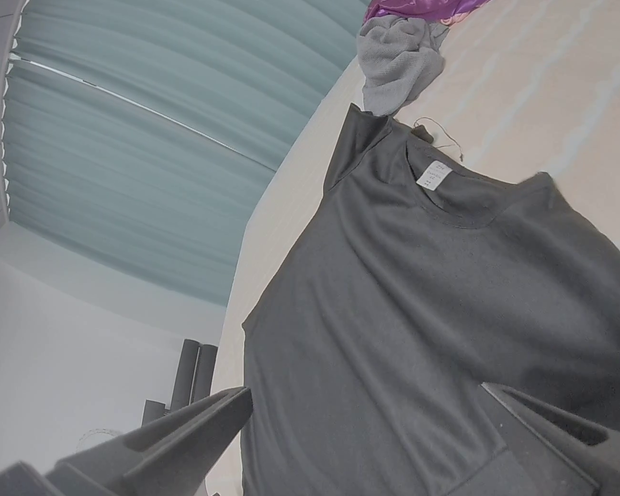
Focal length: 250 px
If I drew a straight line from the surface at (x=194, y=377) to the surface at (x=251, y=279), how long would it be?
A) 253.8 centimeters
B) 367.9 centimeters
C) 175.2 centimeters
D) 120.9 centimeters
C
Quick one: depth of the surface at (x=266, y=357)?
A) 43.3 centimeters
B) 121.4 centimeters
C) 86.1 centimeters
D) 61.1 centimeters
A
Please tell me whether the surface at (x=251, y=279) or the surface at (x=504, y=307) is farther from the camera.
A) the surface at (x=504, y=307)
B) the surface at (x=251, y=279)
B
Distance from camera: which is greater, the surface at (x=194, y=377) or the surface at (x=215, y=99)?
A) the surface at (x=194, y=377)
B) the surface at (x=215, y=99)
A
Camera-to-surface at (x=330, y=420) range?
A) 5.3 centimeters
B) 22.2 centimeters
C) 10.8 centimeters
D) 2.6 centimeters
B
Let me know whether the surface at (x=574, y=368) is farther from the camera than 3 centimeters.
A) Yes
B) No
A
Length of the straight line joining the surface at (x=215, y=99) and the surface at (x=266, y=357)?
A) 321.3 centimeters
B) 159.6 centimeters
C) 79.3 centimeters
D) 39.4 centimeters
B
